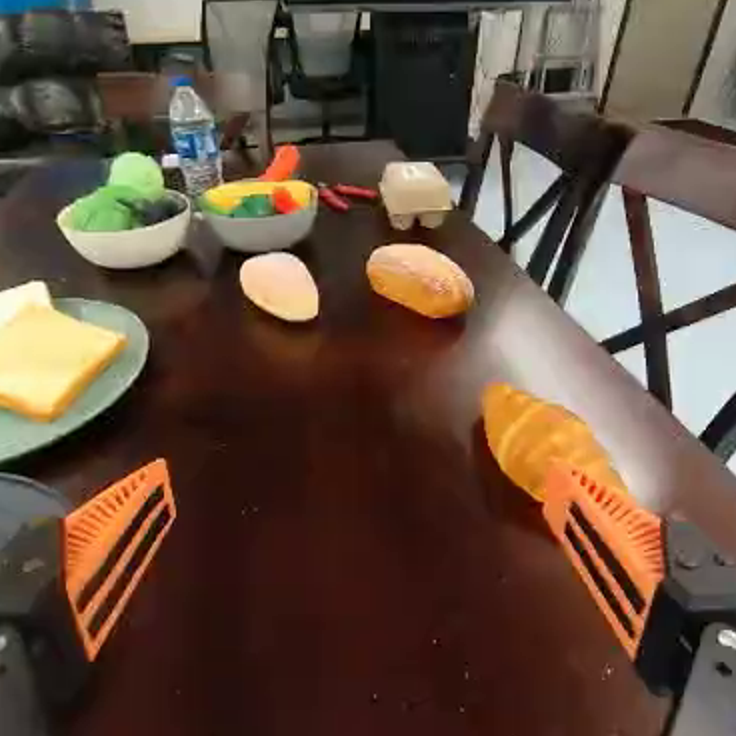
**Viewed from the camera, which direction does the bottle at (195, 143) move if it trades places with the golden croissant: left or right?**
right

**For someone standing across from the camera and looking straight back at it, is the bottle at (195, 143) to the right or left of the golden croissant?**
right

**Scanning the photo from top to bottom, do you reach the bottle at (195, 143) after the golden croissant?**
no

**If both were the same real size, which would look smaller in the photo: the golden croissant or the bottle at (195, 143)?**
the bottle

